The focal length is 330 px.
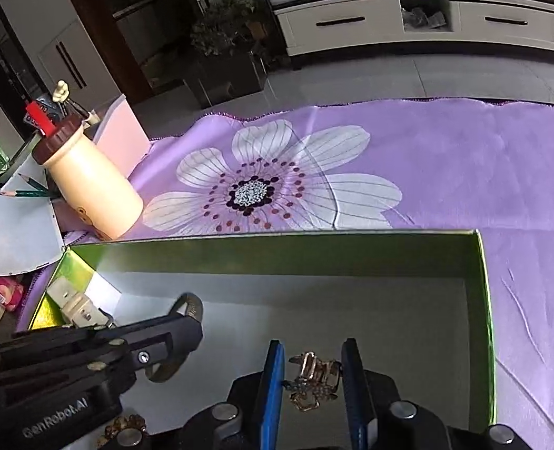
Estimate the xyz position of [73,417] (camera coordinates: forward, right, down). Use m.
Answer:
(0.070, -0.063, 0.053)

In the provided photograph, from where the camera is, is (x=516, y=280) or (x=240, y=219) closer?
(x=516, y=280)

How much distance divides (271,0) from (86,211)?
151.2 cm

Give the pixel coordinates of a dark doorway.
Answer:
(9, 67)

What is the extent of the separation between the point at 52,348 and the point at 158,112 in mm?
2131

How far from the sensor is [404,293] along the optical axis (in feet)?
0.511

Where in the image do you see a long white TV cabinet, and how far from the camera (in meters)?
[451,22], 1.184 meters

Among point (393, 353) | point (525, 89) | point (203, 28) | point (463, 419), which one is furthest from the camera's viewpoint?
point (203, 28)

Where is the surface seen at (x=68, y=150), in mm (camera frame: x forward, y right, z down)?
(265, -206, -79)

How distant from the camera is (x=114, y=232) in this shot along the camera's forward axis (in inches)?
12.92

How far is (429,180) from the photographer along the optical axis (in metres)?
0.239

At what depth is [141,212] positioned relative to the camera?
1.140ft

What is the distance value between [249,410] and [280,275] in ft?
0.328

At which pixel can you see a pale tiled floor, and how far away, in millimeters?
[372,83], 1306 millimeters

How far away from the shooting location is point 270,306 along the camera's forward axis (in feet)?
0.671

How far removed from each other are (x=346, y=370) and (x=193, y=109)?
1.853 m

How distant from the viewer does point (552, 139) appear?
8.89 inches

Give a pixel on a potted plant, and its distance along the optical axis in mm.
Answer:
(225, 31), 1569 mm

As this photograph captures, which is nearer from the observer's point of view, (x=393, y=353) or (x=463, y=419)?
(x=463, y=419)

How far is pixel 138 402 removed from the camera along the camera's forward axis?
0.622 ft

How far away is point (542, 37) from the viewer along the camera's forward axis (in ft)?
3.321
